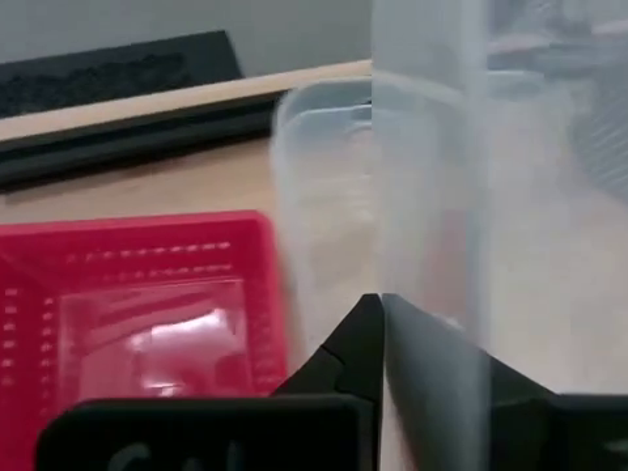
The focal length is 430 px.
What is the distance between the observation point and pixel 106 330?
217 millimetres

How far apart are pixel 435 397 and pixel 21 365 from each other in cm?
18.6

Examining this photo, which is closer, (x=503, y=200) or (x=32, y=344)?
(x=32, y=344)

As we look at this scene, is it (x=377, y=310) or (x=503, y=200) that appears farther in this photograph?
(x=503, y=200)

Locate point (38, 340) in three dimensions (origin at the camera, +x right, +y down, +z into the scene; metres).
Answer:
(-0.121, 0.047, 0.194)

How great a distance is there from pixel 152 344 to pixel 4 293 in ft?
0.22

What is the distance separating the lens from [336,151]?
26.9 centimetres

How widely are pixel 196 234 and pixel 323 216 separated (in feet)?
0.28

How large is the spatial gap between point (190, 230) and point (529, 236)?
0.21 metres

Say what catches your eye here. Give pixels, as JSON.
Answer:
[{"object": "resting clear basket", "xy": [315, 157]}]

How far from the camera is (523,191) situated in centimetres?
27.0

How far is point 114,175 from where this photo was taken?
0.25 metres

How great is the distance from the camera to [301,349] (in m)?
0.23

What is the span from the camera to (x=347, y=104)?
0.895 feet

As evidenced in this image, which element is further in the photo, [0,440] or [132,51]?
[132,51]

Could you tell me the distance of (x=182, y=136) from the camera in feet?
0.82

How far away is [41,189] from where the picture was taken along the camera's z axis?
0.24 metres

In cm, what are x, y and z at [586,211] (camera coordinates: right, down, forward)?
(19.2, -1.7, 28.4)
